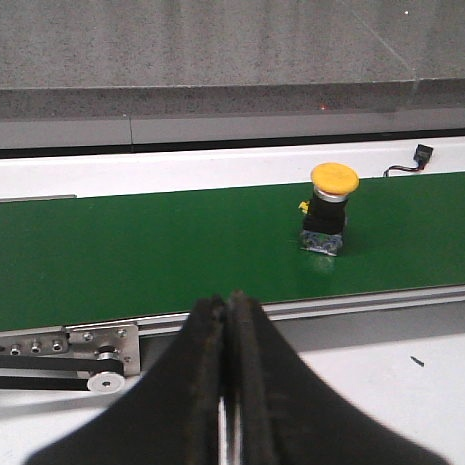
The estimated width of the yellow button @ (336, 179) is 1.5 in.
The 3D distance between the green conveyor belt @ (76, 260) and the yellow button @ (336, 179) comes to 8.8 in.
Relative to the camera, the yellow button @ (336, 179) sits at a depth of 15.7 in.
